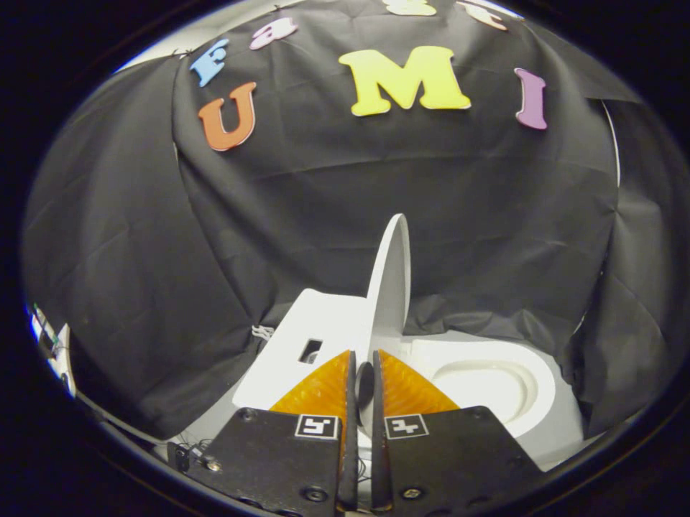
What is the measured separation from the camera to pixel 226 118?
0.713m

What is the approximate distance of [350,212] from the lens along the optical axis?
0.900 meters

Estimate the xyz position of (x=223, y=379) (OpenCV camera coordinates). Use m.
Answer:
(-0.653, 0.711, 0.917)

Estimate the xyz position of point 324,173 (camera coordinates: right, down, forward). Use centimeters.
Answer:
(-8.4, -37.2, 82.8)

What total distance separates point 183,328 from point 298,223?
0.824 meters

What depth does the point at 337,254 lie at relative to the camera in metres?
1.045

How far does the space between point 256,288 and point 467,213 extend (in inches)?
44.07

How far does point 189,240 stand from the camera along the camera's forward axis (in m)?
0.927

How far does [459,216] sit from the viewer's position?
2.532ft

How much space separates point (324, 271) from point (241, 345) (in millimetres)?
681

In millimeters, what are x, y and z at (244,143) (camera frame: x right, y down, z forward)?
(-457, -571, 823)

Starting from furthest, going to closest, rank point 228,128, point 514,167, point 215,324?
point 215,324
point 228,128
point 514,167

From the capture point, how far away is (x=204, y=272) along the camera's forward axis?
39.43 inches

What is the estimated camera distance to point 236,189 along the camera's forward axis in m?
0.963

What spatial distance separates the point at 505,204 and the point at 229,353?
152.0 centimetres

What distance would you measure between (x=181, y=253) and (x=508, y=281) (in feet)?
4.917

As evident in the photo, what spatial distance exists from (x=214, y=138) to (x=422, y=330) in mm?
1496

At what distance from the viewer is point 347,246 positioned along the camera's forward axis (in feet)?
3.297

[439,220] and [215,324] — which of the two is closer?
[439,220]

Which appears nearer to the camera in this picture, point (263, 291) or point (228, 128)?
point (228, 128)

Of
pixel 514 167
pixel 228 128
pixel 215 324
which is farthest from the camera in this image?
pixel 215 324

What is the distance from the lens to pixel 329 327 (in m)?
0.448

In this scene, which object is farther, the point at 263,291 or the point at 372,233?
the point at 263,291
